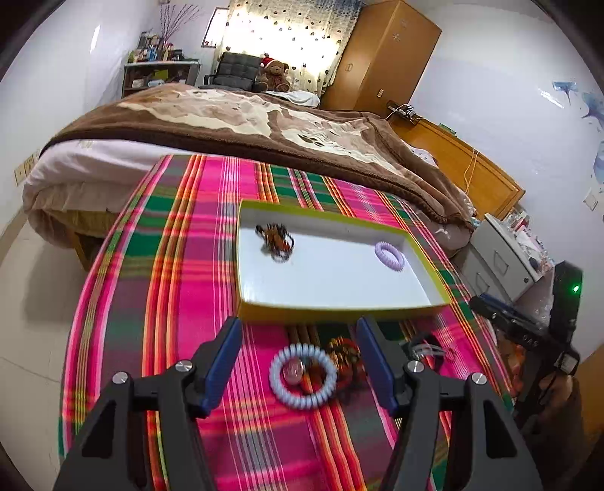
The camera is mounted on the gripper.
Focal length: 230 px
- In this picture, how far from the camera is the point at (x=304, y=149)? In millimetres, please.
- 712 millimetres
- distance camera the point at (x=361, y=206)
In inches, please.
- 17.7 inches
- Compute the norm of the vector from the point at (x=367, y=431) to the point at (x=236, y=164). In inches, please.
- 17.5 inches
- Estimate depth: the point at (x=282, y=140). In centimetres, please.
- 72.8 centimetres
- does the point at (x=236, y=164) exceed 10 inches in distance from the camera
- Yes
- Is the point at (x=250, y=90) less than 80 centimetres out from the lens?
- No
